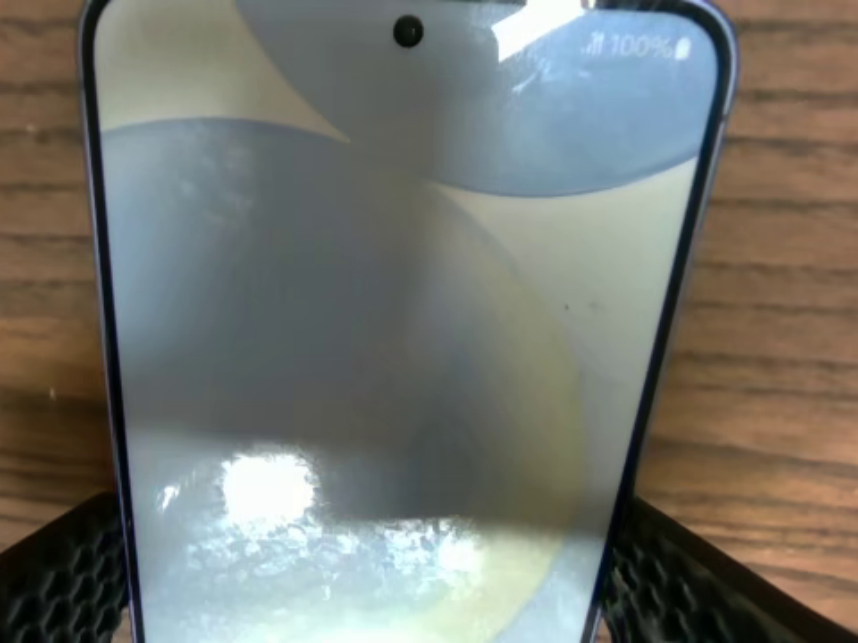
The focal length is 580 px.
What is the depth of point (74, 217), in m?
0.080
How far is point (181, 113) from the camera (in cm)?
6.9
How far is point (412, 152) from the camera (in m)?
0.069
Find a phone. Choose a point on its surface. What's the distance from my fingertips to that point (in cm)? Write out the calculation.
Where the fingertips would meet: pixel (346, 528), depth ≈ 9.5 cm
Phone: pixel (399, 175), depth ≈ 7.0 cm
Forward = object depth - fingertip depth = 7.0 - 9.5 = -2.5 cm
Right of the fingertips ≈ 0.7 cm
Down from the fingertips ≈ -5.1 cm
Distance = sqrt(forward^2 + right^2 + down^2) = sqrt((-2.5)^2 + 0.7^2 + (-5.1)^2) = 5.7 cm
